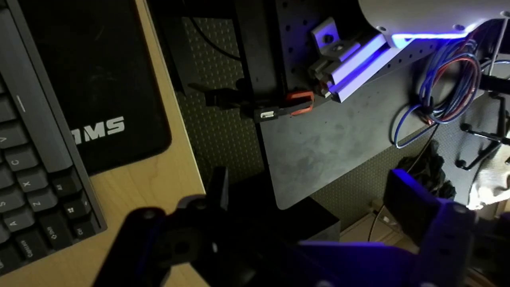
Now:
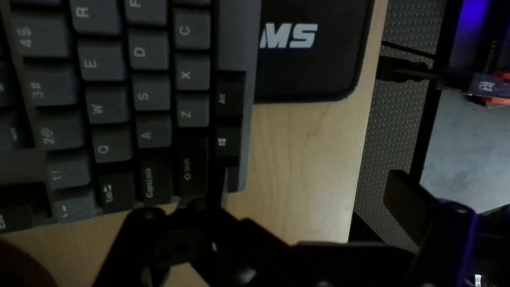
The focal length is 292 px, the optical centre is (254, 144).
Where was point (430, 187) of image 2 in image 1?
[281, 176]
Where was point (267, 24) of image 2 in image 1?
[85, 127]
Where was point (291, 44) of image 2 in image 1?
[109, 132]
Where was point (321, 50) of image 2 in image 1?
[133, 128]
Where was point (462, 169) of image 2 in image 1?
[302, 157]
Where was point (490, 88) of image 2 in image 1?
[271, 115]
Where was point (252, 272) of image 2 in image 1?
on the gripper
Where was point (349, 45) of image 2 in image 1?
[153, 119]
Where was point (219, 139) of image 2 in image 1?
[68, 209]
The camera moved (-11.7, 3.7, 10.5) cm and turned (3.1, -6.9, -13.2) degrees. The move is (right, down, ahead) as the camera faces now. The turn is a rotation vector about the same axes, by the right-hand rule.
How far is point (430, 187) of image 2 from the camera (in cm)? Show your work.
Same point in image 1: (281, 176)
Lens distortion: small
Without the rotation = (281, 176) rotated by (-3.1, 6.9, 13.2) degrees = (307, 202)
Parallax in x = 307 - 430 = -123 px
Pixels from centre = 307 - 254 = 53 px
Depth = (focal length × move right - pixels from centre × move ahead) / parallax = (292 × (-11.7) - 53 × 10.5) / (-123) = (-3416.4 - 556.5) / (-123) = -3972.9 / (-123) = 32.3 cm
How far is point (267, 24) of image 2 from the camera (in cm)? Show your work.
Same point in image 1: (85, 127)
Lens distortion: small
Without the rotation = (85, 127) rotated by (-3.1, 6.9, 13.2) degrees = (135, 111)
Parallax in x = 135 - 267 = -132 px
Pixels from centre = 135 - 254 = -119 px
Depth = (focal length × move right - pixels from centre × move ahead) / parallax = (292 × (-11.7) - (-119) × 10.5) / (-132) = (-3416.4 - (-1249.5)) / (-132) = -2166.9 / (-132) = 16.4 cm
